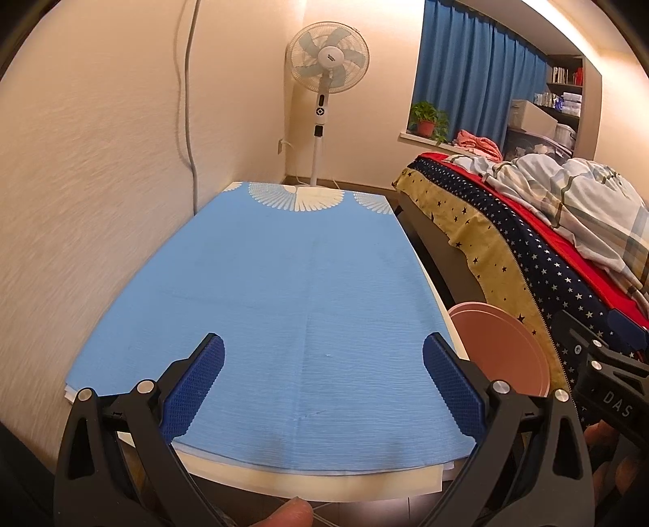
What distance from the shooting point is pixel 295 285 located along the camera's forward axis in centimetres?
35.5

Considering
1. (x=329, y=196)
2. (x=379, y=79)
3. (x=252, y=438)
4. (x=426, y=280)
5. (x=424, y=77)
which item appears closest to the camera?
(x=252, y=438)

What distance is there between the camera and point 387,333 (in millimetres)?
299

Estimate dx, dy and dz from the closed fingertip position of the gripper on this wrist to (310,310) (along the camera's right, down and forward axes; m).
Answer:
(-0.018, 0.024, 0.187)

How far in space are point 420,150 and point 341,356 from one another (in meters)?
1.694

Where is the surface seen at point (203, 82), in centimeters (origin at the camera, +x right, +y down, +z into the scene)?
(-24.8, -37.0, 36.2)

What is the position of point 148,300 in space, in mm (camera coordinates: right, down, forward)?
(-241, 49, 277)

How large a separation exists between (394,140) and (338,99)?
47.2 centimetres

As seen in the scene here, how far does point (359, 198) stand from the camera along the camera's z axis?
0.675 m

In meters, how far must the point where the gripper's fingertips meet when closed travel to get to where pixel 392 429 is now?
0.151

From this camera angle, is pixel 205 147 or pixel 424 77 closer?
pixel 205 147

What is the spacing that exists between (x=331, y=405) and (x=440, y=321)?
7.53 inches

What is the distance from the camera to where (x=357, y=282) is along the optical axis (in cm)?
37.9

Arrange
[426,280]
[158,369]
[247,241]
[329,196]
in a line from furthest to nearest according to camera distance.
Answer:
[329,196] → [247,241] → [426,280] → [158,369]

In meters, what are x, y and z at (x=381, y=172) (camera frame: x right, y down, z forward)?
(0.398, -0.651, 1.645)

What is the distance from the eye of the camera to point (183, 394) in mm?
67

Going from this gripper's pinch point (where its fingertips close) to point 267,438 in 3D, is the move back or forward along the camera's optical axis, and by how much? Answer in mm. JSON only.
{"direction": "forward", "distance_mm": 46}

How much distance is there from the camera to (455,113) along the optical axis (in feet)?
5.954

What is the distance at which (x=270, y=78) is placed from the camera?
31.67 inches

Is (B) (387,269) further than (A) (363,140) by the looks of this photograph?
No

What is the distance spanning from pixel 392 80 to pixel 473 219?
1256 mm

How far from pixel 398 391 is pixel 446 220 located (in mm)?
704

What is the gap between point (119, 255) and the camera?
263 mm

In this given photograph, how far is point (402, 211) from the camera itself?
1.348m

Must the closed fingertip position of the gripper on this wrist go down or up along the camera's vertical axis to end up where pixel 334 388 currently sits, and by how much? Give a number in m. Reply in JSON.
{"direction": "down", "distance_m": 0.090}

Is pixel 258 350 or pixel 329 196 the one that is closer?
pixel 258 350

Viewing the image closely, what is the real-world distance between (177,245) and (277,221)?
0.214 meters
